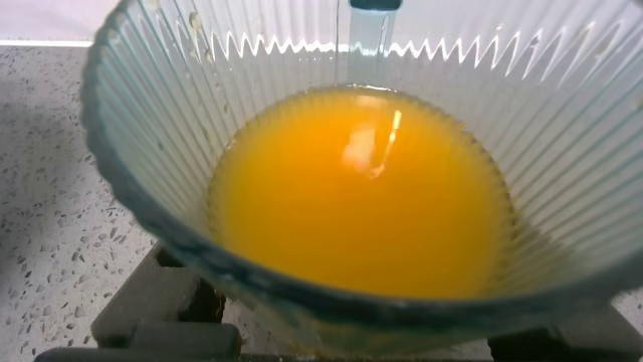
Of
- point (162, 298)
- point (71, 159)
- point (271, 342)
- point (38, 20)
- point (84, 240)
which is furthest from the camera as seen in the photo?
point (38, 20)

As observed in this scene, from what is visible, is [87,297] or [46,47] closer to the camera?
[87,297]

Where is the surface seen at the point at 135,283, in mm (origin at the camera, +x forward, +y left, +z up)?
(73, 41, -22)

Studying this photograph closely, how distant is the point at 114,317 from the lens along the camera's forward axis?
0.215 feet

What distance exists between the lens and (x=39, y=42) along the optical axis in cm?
23.5

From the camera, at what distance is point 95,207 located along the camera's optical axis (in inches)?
6.14

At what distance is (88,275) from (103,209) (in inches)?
1.30

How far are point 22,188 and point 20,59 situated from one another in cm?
12.4

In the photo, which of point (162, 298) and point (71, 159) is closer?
point (162, 298)

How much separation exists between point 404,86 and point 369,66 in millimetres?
20

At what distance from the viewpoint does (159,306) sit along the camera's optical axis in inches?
2.73

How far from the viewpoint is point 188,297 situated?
0.239 ft

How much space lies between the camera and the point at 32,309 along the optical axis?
0.128 meters

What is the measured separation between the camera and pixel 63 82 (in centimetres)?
21.0

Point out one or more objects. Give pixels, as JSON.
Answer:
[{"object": "cup", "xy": [352, 181]}]

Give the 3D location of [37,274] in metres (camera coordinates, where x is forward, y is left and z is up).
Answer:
(0.136, 0.119, -0.038)

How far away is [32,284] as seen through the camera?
13.4cm

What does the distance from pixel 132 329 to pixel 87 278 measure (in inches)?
3.71
